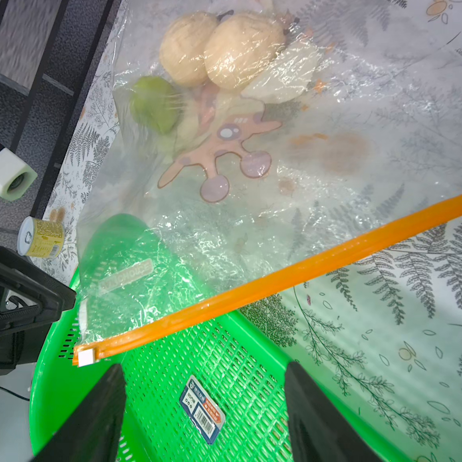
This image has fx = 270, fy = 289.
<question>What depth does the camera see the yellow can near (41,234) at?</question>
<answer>523 millimeters</answer>
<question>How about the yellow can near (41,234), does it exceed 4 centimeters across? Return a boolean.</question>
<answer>True</answer>
